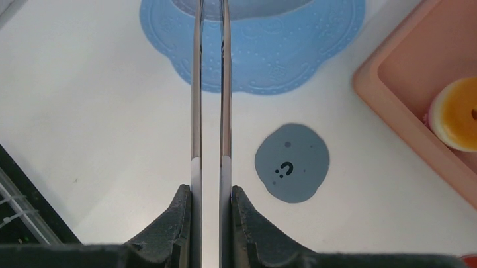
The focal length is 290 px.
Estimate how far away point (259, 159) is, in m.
0.34
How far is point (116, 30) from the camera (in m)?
0.37
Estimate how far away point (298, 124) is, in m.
0.33
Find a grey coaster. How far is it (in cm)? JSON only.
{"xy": [292, 160], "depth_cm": 33.1}
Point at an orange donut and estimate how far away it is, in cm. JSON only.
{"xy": [461, 117], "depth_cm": 26.0}
